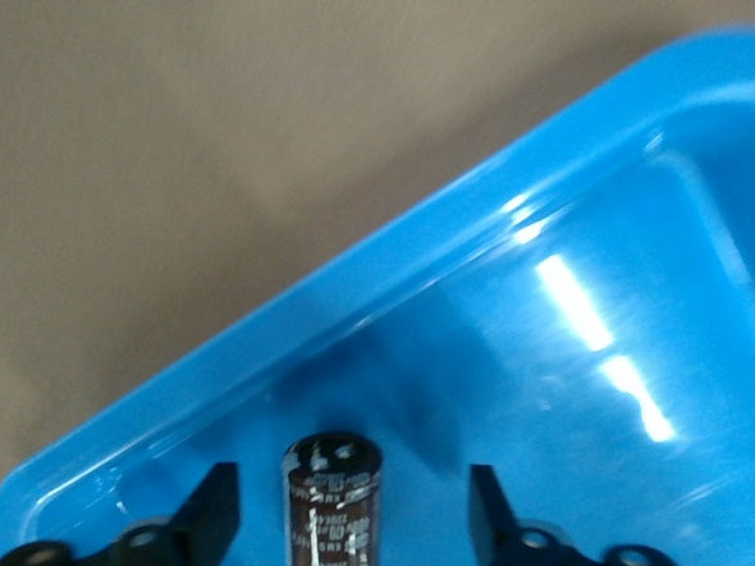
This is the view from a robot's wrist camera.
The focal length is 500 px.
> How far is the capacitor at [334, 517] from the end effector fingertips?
3.2 cm.
